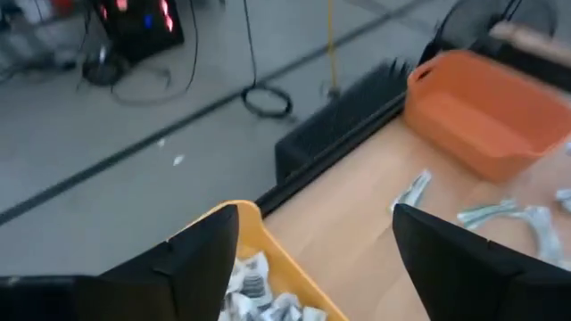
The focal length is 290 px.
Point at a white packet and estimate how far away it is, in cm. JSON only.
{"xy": [256, 290], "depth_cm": 28.8}
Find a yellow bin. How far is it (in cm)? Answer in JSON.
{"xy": [290, 281], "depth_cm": 29.6}
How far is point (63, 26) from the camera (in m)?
2.056
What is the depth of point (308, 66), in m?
1.951
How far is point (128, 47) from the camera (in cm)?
182.3
